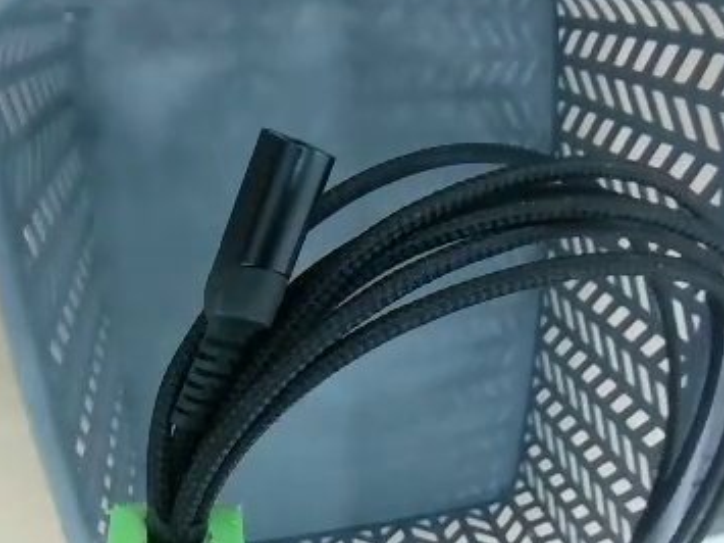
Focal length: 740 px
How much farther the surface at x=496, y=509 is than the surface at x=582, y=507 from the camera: 7 centimetres.
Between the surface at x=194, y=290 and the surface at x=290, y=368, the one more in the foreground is the surface at x=290, y=368.
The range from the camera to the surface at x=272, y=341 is 12 centimetres.
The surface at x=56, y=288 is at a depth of 21 centimetres.
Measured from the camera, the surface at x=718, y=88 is 22 centimetres away.
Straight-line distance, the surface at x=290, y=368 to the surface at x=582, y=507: 26 centimetres.
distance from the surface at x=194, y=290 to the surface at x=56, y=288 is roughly 10 centimetres
